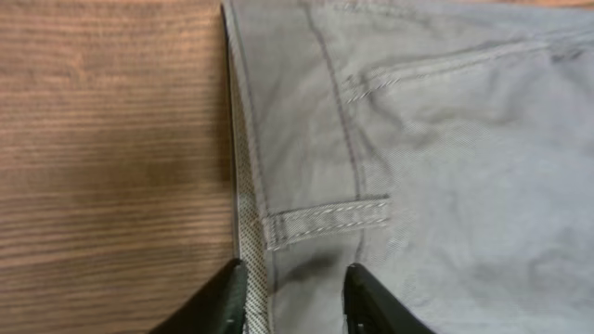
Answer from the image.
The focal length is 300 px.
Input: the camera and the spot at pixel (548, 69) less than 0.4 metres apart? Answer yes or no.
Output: Yes
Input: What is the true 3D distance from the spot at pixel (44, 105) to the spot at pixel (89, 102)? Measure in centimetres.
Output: About 2 centimetres apart.
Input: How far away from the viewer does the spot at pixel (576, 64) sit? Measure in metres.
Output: It's 0.20 metres away.
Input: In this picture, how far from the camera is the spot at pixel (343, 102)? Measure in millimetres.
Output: 163 millimetres from the camera.
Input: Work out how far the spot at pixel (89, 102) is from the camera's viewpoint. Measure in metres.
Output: 0.14 metres or so.
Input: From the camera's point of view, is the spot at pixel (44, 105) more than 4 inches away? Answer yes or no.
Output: Yes
